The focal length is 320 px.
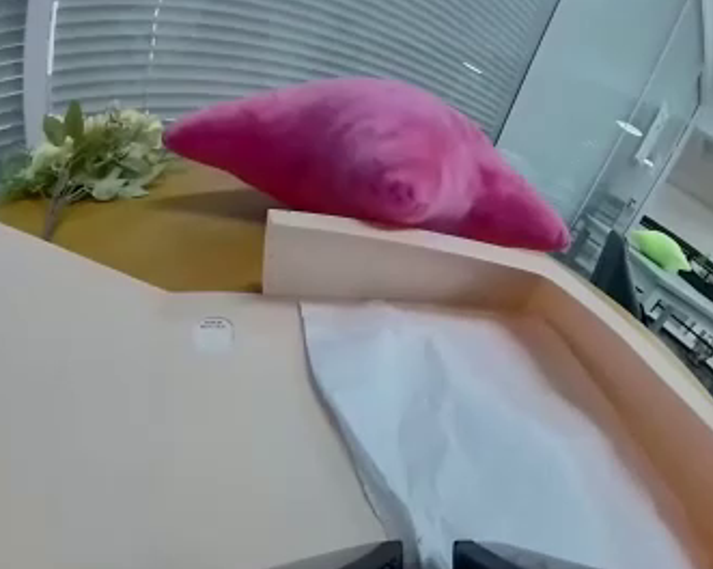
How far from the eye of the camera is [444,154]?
9.26 inches

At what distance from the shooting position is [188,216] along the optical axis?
31.9 cm

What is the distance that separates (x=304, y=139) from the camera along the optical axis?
10.54 inches

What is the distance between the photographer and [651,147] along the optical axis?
196.8cm

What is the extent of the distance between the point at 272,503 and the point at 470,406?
4.19 inches

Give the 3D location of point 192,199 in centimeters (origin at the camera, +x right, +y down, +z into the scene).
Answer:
(-17.7, -9.8, 36.2)

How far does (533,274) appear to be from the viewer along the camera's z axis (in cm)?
22.4

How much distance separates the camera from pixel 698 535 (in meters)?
0.080

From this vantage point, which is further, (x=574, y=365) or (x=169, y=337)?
(x=574, y=365)

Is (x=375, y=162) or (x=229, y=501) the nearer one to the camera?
(x=229, y=501)

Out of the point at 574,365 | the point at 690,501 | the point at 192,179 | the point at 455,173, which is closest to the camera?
the point at 690,501

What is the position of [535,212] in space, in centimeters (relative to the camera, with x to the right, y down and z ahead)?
(18.1, -8.5, 31.9)

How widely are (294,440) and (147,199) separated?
33.6 centimetres

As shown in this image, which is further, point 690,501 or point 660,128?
point 660,128

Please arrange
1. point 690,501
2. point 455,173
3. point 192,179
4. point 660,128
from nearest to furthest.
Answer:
point 690,501
point 455,173
point 192,179
point 660,128

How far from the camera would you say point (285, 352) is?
0.172 meters

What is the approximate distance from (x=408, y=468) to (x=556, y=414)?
3.69 inches

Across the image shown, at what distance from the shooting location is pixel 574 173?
1.565 metres

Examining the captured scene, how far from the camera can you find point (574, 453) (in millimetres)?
125

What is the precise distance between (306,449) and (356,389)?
39 millimetres

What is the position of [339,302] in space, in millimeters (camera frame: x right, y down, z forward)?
(-11, 12, 217)

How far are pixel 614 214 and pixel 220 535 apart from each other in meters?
3.119

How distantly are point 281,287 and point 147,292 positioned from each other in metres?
0.082
